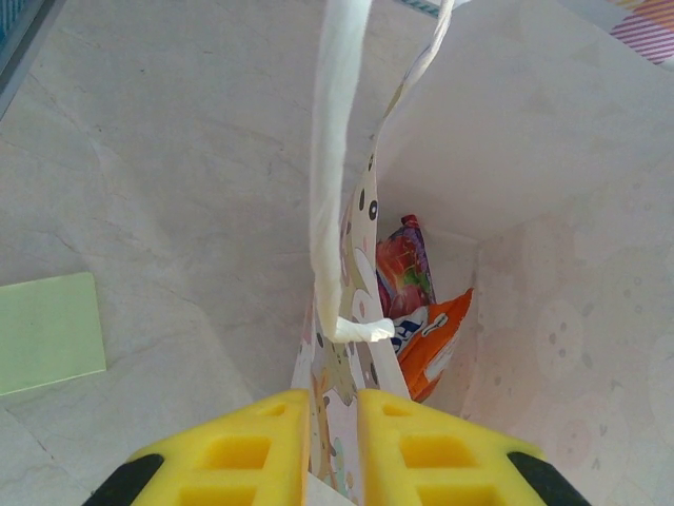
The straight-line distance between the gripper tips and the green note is 301 mm.
